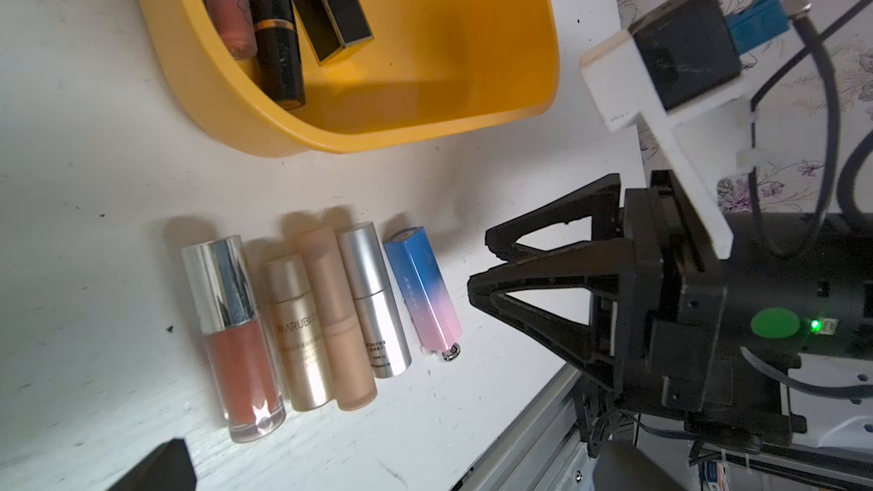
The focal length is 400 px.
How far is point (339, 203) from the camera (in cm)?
21.6
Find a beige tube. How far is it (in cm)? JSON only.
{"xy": [353, 381], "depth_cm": 19.1}
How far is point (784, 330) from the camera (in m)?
0.159
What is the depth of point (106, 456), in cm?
13.9
